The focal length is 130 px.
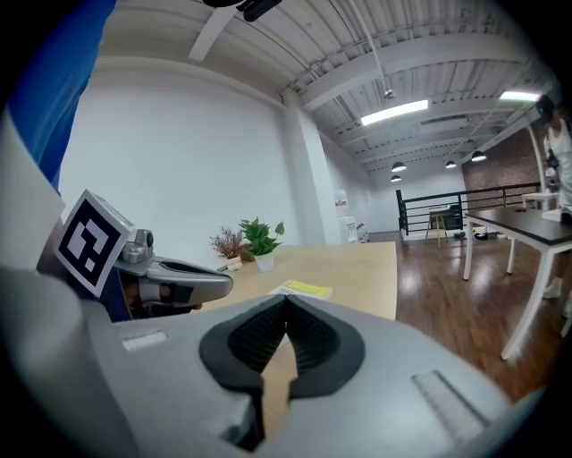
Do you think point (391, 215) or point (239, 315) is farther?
point (391, 215)

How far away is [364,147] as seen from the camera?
12.989 ft

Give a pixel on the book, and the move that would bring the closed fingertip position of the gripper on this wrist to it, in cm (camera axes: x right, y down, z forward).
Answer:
(304, 288), offset (6.2, 15.4, 33.1)

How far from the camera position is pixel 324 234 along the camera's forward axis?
162.2 cm

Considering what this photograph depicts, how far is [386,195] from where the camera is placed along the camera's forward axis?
4625 mm

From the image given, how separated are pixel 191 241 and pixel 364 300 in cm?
99.8

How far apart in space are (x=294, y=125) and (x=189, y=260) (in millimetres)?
1949

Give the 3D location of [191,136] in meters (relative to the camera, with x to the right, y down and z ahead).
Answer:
(-0.762, -0.723, 0.807)

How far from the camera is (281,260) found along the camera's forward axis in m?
0.843

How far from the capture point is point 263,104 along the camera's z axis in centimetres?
141.1

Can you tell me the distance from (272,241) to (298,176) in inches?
48.59

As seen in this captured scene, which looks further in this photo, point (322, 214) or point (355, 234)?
point (355, 234)

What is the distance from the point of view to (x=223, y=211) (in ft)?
3.276

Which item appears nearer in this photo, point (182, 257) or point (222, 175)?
point (182, 257)

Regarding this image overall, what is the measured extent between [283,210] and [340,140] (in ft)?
9.977

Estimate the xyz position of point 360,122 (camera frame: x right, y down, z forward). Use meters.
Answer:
(1.777, -2.579, 2.577)

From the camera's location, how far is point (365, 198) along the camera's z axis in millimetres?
4686

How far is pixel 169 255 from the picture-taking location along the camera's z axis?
2.240 ft
